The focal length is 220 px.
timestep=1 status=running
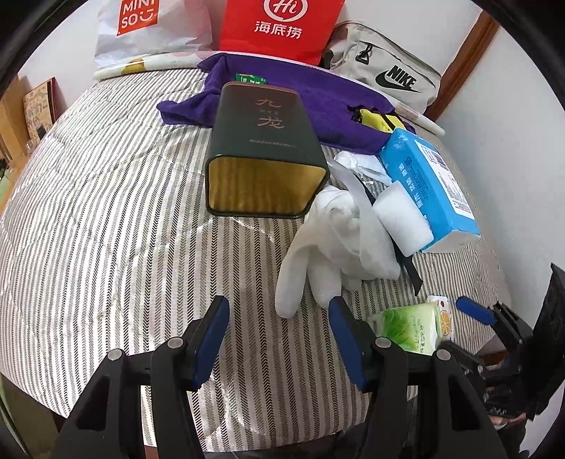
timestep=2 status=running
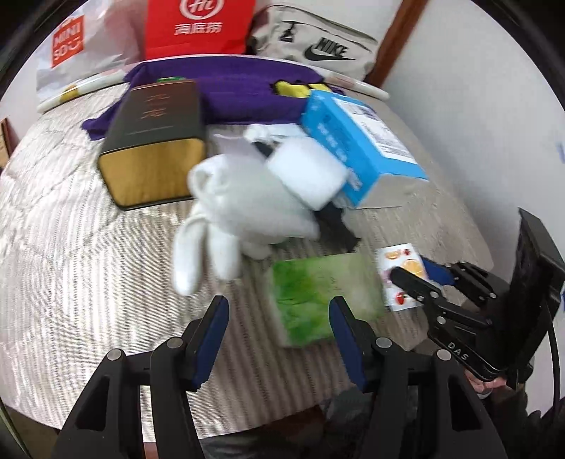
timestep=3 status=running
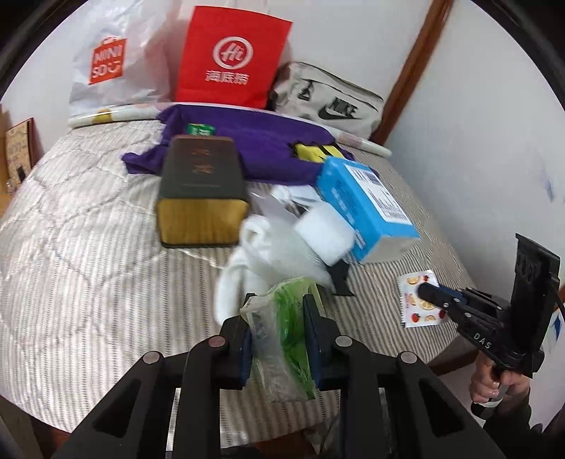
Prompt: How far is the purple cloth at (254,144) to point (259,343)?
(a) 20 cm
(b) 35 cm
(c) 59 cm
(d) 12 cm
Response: b

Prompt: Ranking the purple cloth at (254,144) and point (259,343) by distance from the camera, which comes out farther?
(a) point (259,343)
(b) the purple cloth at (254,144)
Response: b

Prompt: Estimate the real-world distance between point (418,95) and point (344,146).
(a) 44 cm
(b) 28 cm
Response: a

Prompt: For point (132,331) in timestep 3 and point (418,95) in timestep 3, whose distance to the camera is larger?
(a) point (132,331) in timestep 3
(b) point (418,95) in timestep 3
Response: b

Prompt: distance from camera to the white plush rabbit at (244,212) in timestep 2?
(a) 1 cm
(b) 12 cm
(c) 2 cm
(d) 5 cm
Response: b

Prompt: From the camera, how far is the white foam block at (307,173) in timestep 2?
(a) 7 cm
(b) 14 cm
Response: b

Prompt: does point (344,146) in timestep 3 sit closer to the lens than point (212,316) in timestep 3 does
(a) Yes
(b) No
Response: b

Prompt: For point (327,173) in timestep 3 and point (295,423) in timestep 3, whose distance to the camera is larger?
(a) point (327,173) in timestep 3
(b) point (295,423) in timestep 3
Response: a

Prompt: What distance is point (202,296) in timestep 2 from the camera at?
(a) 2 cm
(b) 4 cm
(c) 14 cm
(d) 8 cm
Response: c

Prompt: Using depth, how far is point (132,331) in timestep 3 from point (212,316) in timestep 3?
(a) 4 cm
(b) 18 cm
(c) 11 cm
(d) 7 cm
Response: d

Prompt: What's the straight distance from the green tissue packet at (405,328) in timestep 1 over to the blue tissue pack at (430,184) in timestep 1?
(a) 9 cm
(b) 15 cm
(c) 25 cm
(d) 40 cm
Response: b

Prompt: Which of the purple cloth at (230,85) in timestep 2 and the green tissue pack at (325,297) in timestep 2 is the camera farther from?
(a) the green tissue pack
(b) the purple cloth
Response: b

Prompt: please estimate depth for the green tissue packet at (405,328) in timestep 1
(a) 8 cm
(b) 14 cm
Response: b

